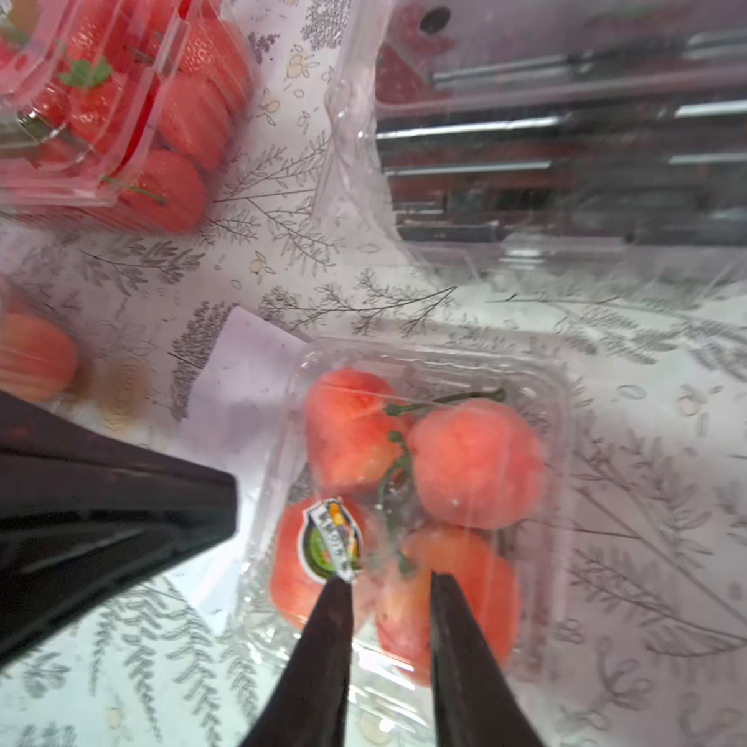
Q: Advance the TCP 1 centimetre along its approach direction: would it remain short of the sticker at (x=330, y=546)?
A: Yes.
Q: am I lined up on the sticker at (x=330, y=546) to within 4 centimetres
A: Yes.
